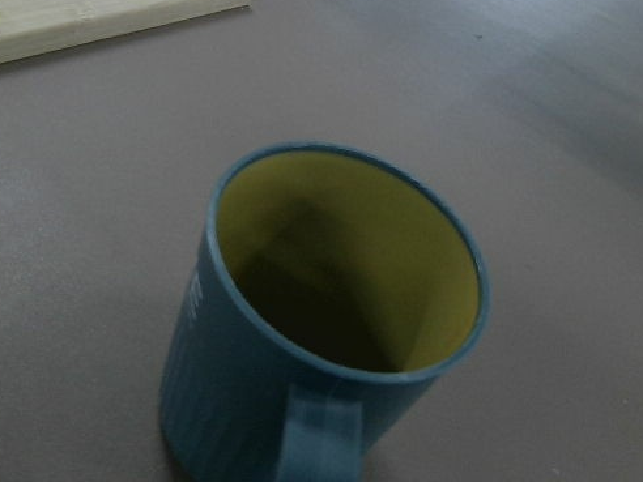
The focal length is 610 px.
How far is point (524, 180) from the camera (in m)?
0.394
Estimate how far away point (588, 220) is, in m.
0.381
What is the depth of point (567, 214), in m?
0.379
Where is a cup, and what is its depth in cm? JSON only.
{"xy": [339, 289], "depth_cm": 22.4}
